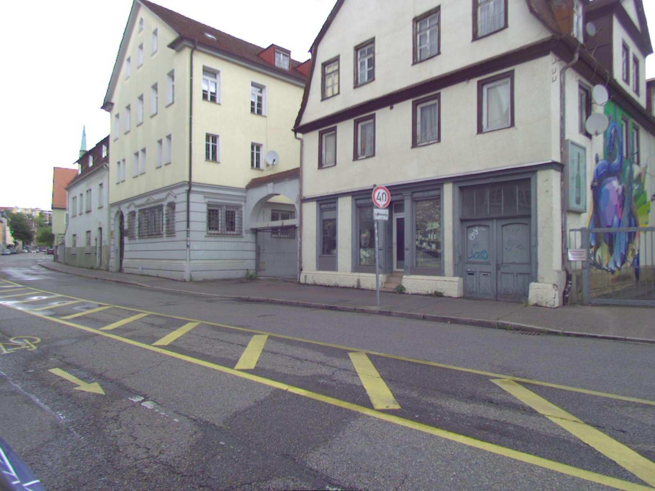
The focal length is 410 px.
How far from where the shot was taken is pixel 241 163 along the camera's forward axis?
20785 mm

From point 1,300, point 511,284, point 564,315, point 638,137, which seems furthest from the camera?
point 638,137

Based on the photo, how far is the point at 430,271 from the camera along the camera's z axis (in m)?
13.1

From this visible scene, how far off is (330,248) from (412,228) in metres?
4.03

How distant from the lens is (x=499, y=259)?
11.8 metres

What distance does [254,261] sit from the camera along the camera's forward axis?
69.2ft

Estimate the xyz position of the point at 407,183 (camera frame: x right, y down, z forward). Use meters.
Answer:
(2.66, -2.03, 13.69)

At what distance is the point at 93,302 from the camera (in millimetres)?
11905

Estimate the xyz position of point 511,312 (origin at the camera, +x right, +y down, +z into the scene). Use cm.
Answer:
(440, 156, 983)

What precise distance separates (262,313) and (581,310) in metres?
7.76

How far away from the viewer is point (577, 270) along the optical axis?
11.2 m

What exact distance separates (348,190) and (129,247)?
51.3ft

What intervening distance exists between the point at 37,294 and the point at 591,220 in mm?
18430

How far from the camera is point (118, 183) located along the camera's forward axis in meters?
26.1

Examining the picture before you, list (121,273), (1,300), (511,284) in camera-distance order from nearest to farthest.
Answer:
(511,284) < (1,300) < (121,273)

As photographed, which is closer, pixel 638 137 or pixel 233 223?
pixel 638 137

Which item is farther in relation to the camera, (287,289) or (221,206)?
(221,206)

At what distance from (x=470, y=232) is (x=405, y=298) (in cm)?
279

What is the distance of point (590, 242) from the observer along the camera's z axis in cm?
1067

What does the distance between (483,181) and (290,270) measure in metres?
13.2

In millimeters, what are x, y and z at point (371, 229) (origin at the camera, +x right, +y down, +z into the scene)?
(1609, -579, 15150)

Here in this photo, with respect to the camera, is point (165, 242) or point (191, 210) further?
point (165, 242)

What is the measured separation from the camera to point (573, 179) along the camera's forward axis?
11.2 meters
